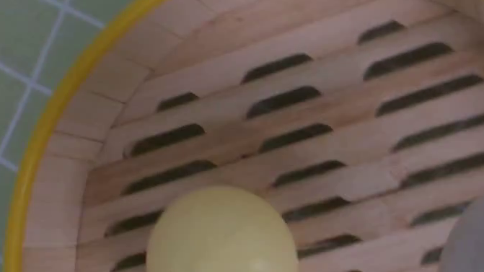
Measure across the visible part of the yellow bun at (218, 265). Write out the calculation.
Real size ≈ 5.1 cm
Endpoints: (147, 265), (297, 265)
Size in pixels = 297 - 147 = 150 px
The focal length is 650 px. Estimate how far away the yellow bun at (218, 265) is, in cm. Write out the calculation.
Depth = focal length * real size / size in pixels = 650 * 5.1 / 150 = 22.1 cm
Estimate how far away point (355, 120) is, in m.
0.254
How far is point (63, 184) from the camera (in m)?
0.260
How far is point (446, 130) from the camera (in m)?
0.249
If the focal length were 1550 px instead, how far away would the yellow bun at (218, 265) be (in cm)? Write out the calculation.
Depth = focal length * real size / size in pixels = 1550 * 5.1 / 150 = 52.7 cm
